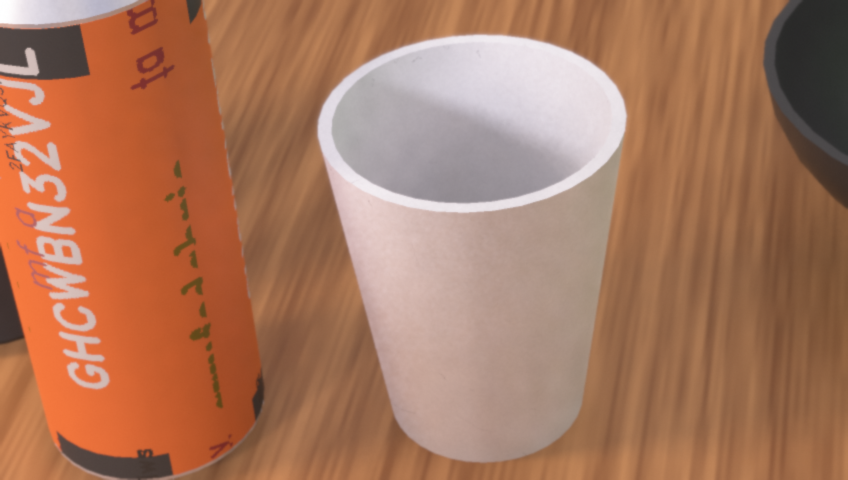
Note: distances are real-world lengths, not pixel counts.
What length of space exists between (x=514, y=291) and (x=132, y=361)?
8.7 cm

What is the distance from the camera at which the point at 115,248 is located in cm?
39.1

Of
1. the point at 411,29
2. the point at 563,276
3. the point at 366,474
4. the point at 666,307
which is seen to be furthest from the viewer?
the point at 411,29

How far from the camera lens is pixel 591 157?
423 mm

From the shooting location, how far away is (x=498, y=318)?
40.2 cm

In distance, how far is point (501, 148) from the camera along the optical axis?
1.453ft

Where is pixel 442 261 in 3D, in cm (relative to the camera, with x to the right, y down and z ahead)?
(0.4, 0.5, 39.0)

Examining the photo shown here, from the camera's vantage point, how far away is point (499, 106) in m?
0.437

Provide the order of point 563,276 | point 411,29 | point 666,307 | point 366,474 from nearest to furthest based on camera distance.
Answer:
1. point 563,276
2. point 366,474
3. point 666,307
4. point 411,29

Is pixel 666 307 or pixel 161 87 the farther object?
pixel 666 307

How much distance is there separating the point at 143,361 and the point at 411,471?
0.071m

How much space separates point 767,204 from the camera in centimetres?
50.9

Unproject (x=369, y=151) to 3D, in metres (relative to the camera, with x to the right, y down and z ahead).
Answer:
(-0.013, -0.021, 0.429)

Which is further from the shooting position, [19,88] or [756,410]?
[756,410]

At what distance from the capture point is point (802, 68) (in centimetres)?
51.3

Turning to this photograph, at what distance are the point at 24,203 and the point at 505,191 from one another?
0.120 m

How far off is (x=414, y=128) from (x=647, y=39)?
162 mm

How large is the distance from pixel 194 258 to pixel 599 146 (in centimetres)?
9.4

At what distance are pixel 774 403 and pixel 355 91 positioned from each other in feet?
0.418

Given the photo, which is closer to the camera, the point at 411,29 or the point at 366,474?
the point at 366,474

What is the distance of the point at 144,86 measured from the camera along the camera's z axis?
1.219ft

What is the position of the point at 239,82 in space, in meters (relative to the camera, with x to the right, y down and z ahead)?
(-0.057, -0.049, 0.573)

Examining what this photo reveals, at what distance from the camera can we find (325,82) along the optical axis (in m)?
0.570
